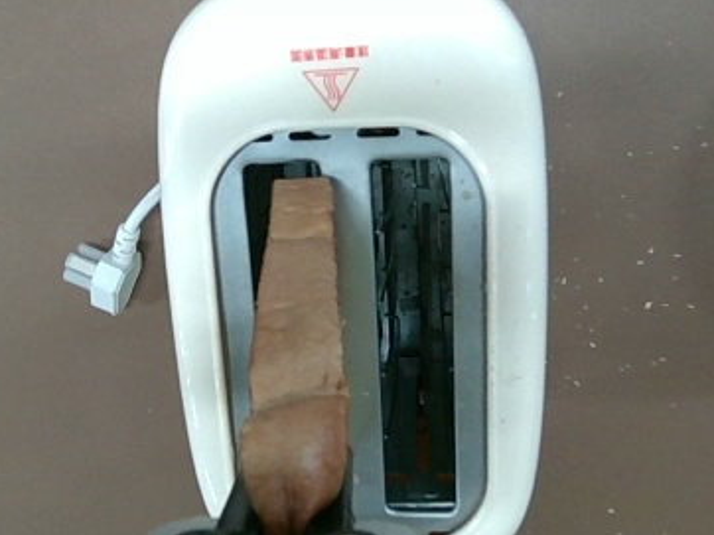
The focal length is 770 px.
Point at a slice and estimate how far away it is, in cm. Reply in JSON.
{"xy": [296, 328], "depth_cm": 16.2}
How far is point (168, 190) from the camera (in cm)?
24.9
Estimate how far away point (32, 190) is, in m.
0.425
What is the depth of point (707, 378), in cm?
41.6
